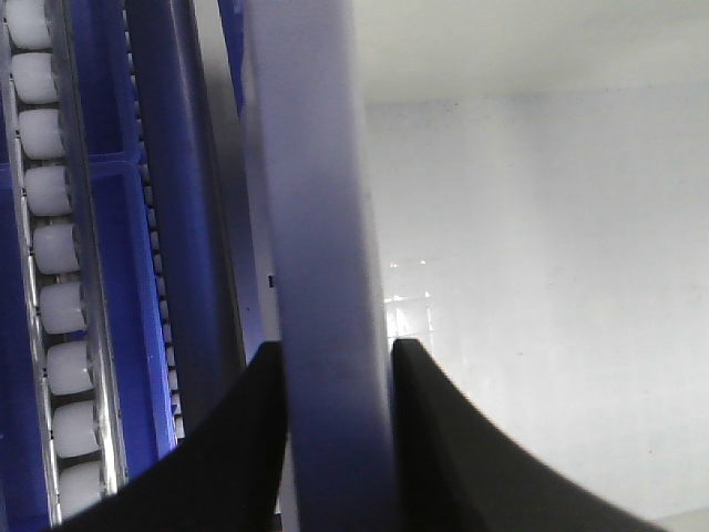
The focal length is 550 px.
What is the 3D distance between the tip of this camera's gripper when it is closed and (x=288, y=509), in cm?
4.2

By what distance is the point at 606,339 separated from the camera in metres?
0.314

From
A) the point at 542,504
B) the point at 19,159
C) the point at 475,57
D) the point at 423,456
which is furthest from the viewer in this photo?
the point at 19,159

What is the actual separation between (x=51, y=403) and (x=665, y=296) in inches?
13.86

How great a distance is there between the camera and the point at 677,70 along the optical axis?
305 millimetres

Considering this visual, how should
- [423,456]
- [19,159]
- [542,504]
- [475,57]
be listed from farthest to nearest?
[19,159], [475,57], [423,456], [542,504]

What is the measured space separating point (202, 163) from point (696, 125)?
0.953ft

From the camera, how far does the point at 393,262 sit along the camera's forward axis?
0.301 metres

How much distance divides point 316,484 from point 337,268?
0.114ft

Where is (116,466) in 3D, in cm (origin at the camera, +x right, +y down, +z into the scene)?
(-12.3, 12.5, 30.7)

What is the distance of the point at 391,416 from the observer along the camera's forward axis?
0.312ft

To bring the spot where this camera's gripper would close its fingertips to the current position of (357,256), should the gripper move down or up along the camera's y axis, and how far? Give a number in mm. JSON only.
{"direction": "up", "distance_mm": 28}

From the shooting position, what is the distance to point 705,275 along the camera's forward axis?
0.316m

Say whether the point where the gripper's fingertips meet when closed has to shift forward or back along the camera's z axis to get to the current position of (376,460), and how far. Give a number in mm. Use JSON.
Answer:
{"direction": "back", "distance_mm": 32}

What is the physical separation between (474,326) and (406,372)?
0.211m

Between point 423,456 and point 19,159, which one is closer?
point 423,456

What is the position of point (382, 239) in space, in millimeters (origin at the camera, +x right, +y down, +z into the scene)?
(24, -1, 301)

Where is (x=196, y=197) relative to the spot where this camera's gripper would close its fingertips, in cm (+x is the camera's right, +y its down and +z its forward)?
(-7.3, -5.2, 15.8)

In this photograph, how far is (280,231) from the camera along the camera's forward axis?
8.9 cm

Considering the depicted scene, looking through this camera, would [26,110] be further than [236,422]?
Yes

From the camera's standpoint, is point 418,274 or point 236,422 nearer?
point 236,422

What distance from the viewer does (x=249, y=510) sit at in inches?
2.61

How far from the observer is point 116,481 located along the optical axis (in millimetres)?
306

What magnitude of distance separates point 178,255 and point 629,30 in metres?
0.246

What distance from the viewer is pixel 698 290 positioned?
322 mm

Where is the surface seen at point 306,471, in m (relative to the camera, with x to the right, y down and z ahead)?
(-0.005, 0.037, 0.088)

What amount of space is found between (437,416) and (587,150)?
279 millimetres
